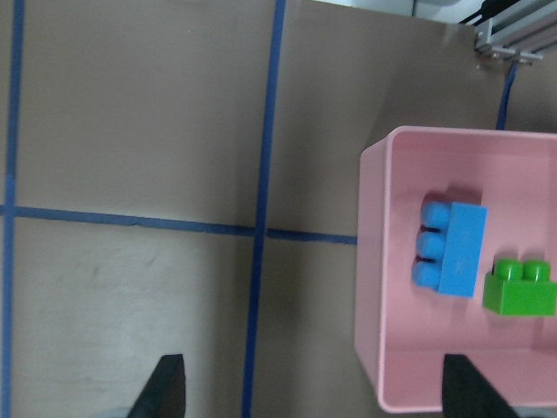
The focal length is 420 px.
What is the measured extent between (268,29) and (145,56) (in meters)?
0.130

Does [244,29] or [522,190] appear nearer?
[244,29]

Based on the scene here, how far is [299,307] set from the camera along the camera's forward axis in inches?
18.85

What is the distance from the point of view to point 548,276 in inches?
17.87

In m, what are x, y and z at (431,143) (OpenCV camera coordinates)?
(0.148, -0.063, 0.406)

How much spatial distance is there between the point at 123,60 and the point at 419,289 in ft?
1.314

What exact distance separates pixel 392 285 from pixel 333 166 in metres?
0.146

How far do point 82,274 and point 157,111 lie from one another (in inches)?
7.51

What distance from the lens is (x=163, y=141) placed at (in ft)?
1.465

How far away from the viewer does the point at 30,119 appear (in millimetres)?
434

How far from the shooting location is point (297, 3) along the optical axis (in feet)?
1.447

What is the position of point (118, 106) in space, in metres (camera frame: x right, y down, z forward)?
(-0.166, -0.106, 0.439)

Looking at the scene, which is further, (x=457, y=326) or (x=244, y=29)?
(x=457, y=326)

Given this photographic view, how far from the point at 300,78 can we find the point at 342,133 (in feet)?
0.243

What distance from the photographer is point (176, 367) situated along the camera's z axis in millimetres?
136

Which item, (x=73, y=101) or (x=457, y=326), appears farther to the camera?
(x=457, y=326)

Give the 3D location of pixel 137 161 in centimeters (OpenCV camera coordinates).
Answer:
(-14.8, -5.0, 44.7)

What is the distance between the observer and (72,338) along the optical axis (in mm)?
462

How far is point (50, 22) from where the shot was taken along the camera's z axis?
0.425 metres

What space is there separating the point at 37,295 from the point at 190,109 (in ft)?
0.841

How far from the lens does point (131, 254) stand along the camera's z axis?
45.7cm
